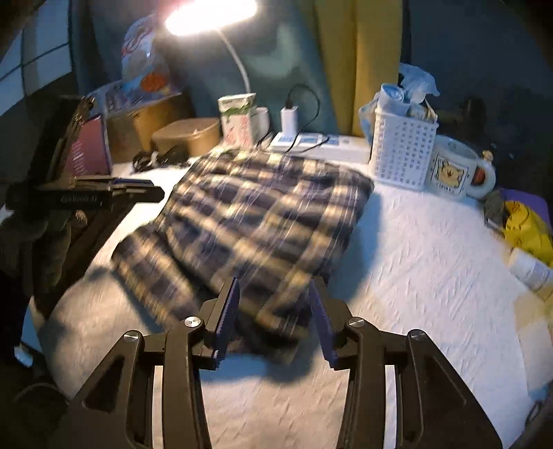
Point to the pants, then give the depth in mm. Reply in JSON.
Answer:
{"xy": [249, 221], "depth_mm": 193}

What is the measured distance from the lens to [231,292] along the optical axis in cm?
10.1

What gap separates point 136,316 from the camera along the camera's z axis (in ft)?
0.559

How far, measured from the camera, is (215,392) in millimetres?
124

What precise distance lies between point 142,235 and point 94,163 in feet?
1.041

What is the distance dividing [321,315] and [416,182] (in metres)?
0.288

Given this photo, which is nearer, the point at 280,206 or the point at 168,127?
the point at 280,206

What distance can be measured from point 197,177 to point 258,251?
0.157m

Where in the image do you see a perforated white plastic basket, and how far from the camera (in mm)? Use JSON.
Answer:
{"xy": [401, 152], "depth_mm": 249}

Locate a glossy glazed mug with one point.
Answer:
(453, 168)

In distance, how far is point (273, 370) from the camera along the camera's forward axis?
136 mm

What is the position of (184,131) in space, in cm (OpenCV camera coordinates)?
(-19.2, -20.9, 40.1)

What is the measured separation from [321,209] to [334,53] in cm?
28.5

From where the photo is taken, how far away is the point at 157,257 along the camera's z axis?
0.210 m

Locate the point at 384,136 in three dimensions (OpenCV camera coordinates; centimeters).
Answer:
(15.5, -12.6, 24.7)

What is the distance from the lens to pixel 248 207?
20.4cm

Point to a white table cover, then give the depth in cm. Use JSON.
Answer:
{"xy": [432, 276], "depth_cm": 17.0}

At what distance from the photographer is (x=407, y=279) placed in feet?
0.577

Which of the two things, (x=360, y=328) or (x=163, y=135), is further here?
(x=163, y=135)

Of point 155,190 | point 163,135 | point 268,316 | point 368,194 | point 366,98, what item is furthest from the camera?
point 163,135

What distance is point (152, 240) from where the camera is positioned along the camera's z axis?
229 millimetres
